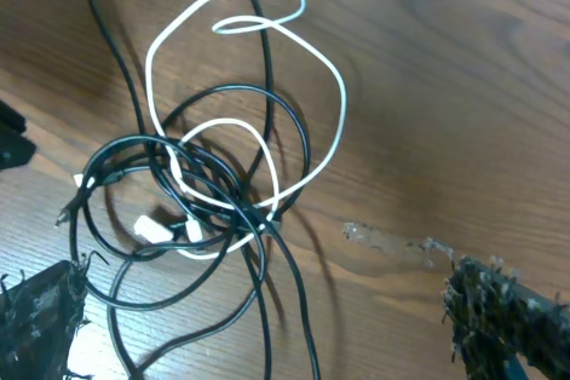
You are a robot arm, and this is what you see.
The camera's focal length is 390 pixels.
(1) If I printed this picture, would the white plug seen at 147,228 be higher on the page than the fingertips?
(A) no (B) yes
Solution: B
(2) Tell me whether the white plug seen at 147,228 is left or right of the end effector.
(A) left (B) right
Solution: A
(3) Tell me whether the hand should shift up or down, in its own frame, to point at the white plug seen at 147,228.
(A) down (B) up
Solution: A
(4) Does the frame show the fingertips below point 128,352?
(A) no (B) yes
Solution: A
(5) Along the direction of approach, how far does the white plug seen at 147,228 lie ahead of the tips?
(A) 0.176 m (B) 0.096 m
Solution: A
